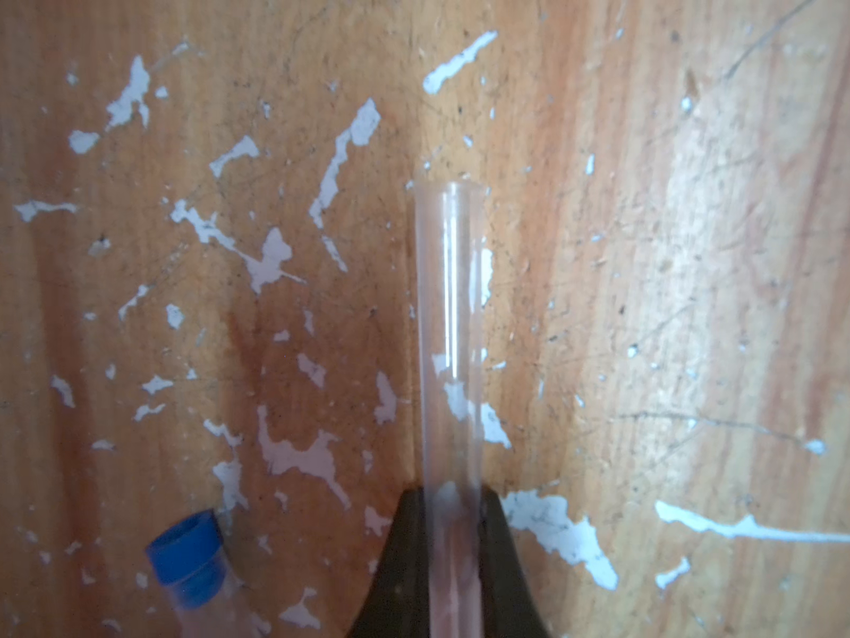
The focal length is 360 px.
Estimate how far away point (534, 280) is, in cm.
8.6
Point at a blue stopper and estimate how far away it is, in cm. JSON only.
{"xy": [183, 550], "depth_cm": 10.0}
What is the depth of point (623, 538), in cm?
9.1
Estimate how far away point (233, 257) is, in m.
0.097
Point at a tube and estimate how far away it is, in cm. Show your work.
Position in the image: (451, 442)
Opposite edges: (421, 410), (479, 408)
Size in the image = sqrt((479 - 421)^2 + (410 - 408)^2) = 58 px
True size: about 1.5 cm
Depth = focal length * true size / size in the image = 360 * 1.5 / 58 = 9.3 cm
